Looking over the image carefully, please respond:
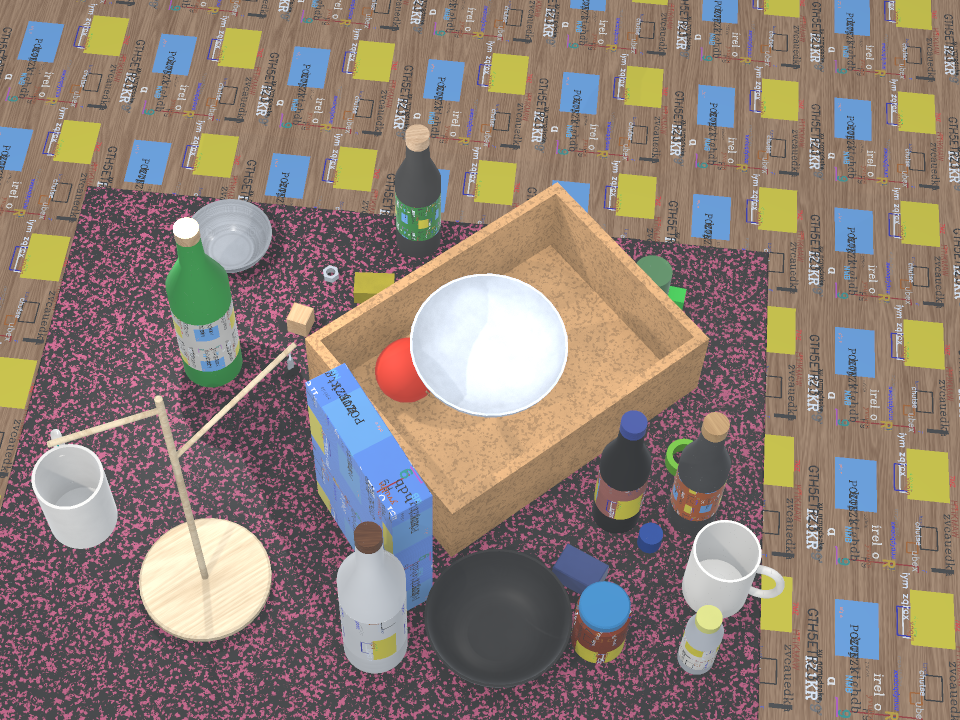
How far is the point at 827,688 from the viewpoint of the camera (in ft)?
9.318

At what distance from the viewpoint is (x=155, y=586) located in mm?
2131

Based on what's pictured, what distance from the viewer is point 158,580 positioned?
213.5cm

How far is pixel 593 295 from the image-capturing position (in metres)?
2.373

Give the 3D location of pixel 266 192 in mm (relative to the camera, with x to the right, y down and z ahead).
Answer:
(-398, -312, 3314)

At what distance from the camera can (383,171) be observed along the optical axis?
3346 mm

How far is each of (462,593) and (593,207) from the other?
52.38 inches

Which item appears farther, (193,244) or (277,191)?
(277,191)

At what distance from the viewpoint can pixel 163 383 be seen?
2291 mm

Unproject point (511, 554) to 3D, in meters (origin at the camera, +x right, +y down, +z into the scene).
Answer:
(0.038, 0.232, 2.123)

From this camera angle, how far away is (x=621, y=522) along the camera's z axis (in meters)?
2.170

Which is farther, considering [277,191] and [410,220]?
[277,191]

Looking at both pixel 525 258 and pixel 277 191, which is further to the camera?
pixel 277 191

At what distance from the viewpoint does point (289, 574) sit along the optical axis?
2158 millimetres

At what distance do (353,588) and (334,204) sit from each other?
58.50 inches

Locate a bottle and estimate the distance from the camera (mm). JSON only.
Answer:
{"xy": [701, 640], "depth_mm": 2026}

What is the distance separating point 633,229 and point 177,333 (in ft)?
4.213

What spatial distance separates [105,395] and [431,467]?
431 millimetres

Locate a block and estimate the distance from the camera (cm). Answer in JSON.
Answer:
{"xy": [677, 296], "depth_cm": 235.3}
